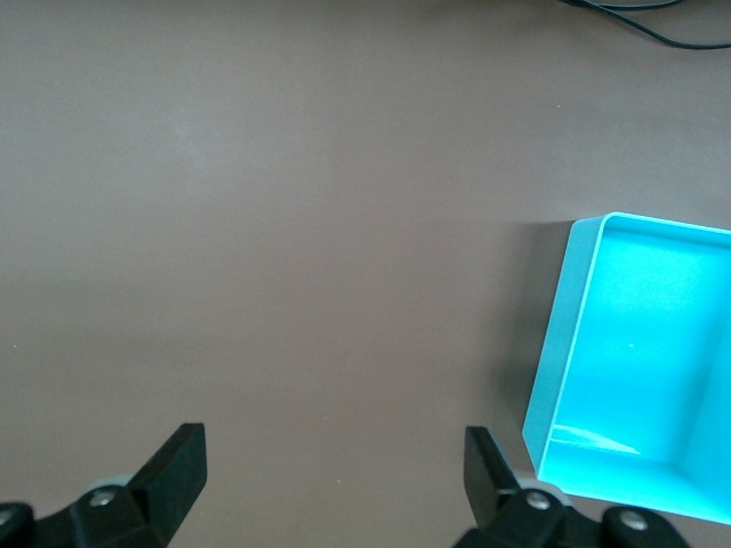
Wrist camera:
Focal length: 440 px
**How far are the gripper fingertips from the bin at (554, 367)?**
16.5 inches

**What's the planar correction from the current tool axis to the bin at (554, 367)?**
right: 9.1 inches; down: 3.4 inches

